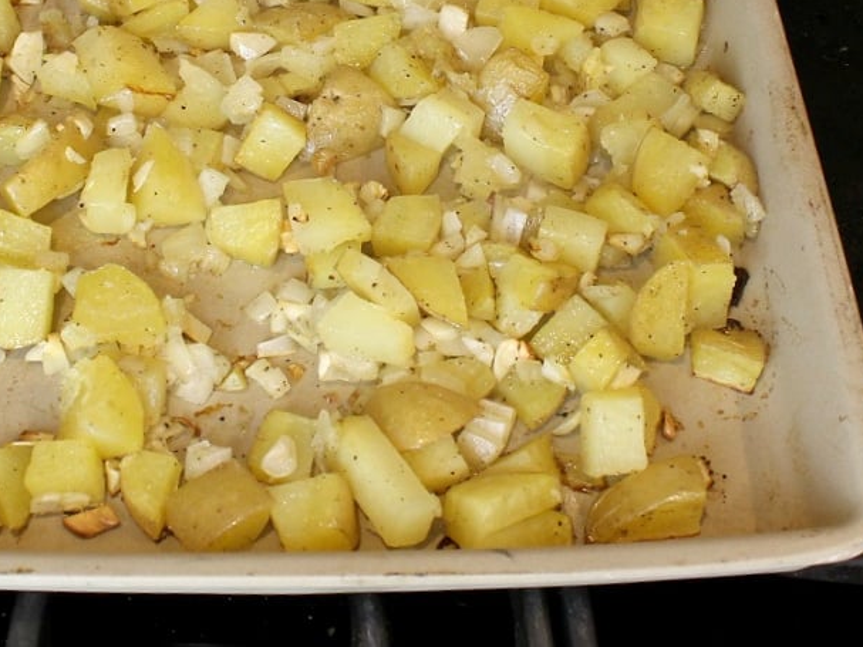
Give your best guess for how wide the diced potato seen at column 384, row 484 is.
0.7 in
